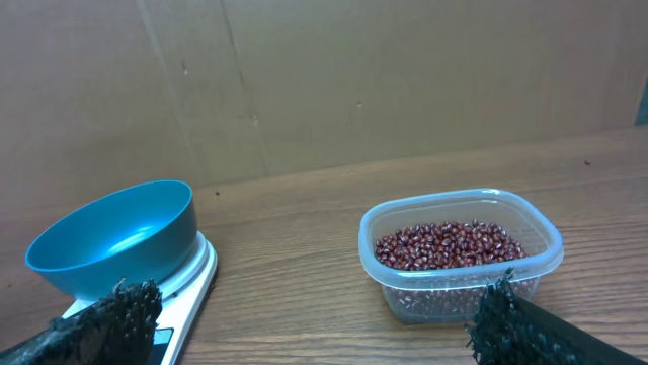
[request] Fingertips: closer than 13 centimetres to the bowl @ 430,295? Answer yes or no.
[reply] No
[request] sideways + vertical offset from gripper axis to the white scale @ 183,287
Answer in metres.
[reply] The gripper should go 0.151 metres to the left and 0.182 metres down.
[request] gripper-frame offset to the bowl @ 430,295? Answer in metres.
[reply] In the end effector's own frame, reaching the bowl @ 430,295 takes a move of 0.084 metres to the right, 0.115 metres down and 0.123 metres forward.
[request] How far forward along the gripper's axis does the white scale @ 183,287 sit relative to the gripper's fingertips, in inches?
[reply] Approximately 8.0 inches.
